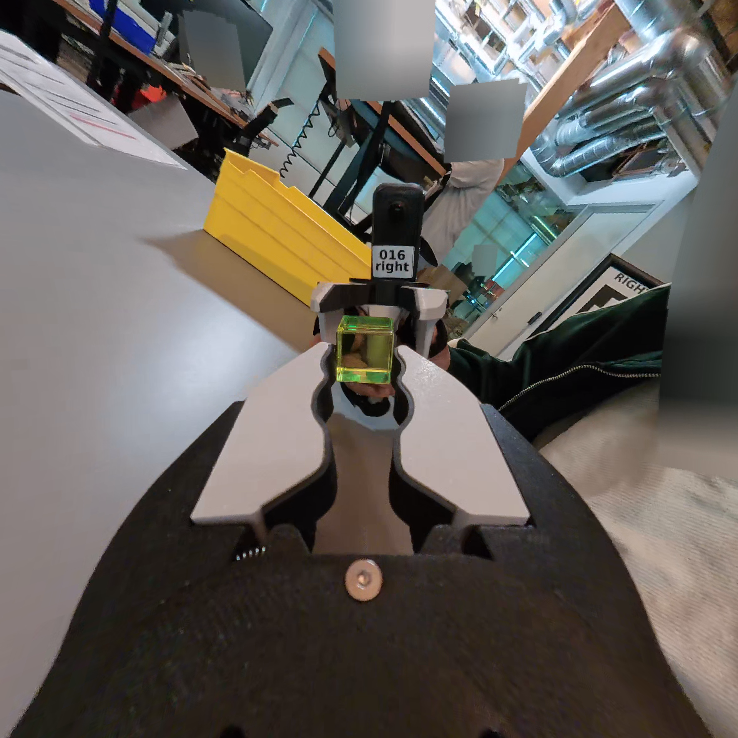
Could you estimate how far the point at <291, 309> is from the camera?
411 mm.
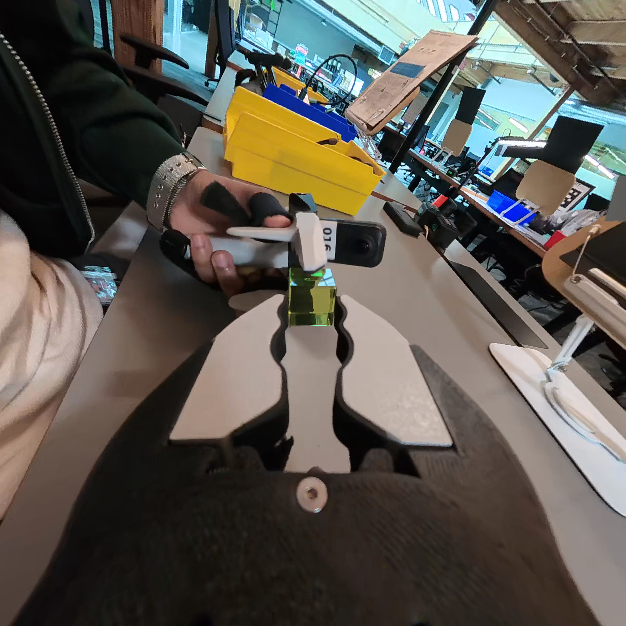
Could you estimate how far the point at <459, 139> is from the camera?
2309 mm.
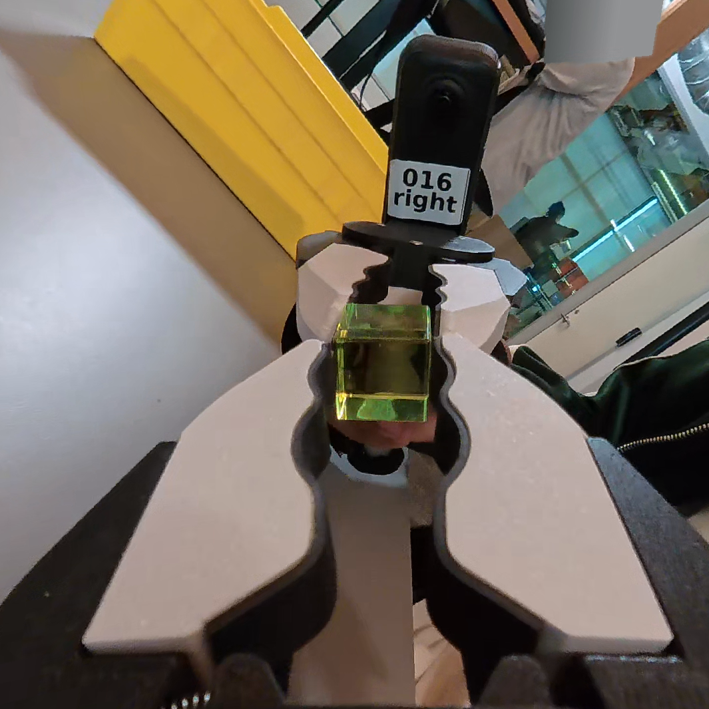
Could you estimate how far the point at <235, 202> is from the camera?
425 mm.
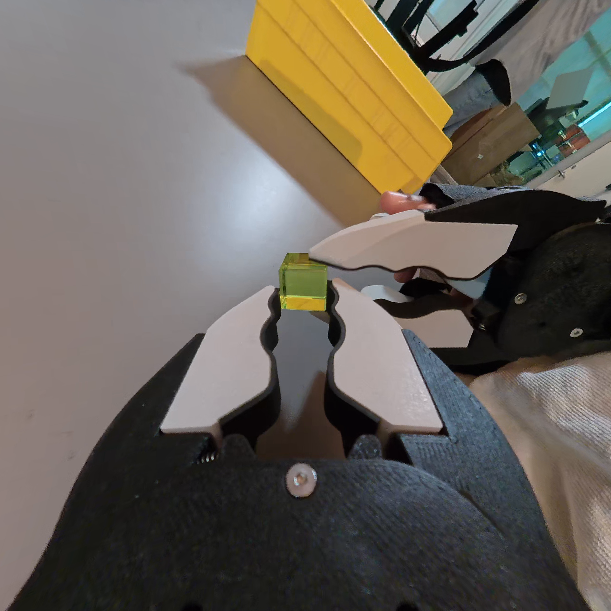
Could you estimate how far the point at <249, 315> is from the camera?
102 mm.
